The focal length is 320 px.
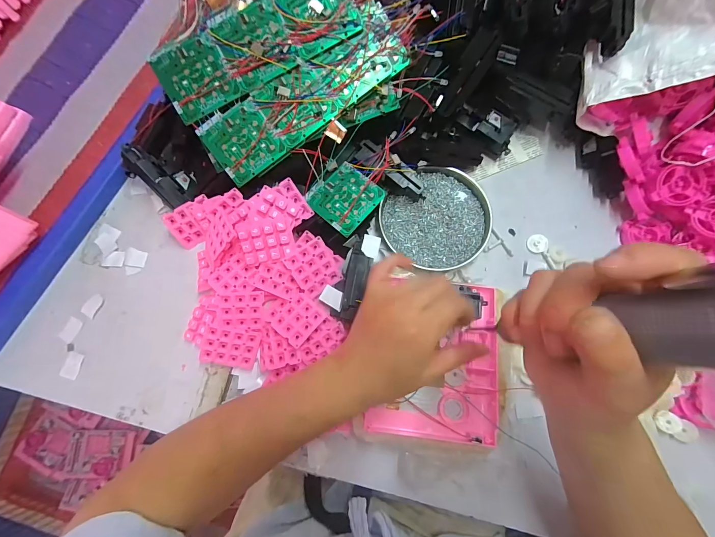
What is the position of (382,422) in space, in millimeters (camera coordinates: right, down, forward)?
(26, 159, 327)

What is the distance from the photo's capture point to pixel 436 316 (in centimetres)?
23.6

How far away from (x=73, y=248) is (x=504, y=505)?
1.992 ft

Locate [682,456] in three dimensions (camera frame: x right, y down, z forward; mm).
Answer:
(361, 208, 351)

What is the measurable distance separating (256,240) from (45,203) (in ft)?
0.965

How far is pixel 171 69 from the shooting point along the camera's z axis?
0.331m

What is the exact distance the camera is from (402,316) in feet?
0.788

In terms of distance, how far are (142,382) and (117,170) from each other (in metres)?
0.282

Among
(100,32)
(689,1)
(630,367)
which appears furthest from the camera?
(100,32)

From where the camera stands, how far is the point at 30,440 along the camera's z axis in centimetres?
90.6

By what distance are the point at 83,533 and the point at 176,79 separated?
40.0 cm

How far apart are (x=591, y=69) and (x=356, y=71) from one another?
0.273 meters

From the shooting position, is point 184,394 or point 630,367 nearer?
point 630,367

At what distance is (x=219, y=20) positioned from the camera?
1.064ft

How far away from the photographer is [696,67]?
1.015 ft

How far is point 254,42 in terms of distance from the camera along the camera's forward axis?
0.327 m

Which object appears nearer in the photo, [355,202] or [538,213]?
[355,202]

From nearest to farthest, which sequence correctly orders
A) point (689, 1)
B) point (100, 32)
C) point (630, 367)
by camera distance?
point (630, 367)
point (689, 1)
point (100, 32)

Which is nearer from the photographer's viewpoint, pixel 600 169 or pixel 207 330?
pixel 207 330

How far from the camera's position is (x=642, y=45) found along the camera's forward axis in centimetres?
34.1

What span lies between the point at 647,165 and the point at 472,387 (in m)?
0.340

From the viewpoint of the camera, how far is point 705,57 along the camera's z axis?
305 mm

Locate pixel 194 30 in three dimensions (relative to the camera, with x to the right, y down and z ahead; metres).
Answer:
(-0.168, -0.245, 0.326)
